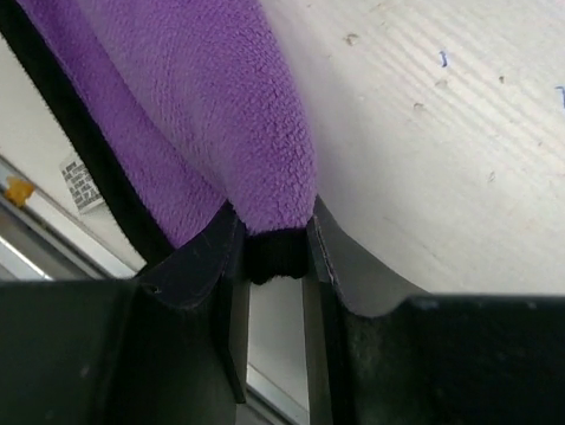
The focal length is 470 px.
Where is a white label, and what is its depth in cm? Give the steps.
Pixel: (86, 197)
Edge pixels: (67, 158), (92, 209)
Size in pixels = sqrt((92 - 67)^2 + (209 - 158)^2) = 57 px
Physical size: about 2.2 cm
Depth = focal length * physical size / size in pixels = 470 * 2.2 / 57 = 18.1 cm
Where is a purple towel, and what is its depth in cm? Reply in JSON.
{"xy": [144, 10], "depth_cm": 13.4}
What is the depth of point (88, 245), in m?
0.178
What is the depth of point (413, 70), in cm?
15.5
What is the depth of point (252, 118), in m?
0.126
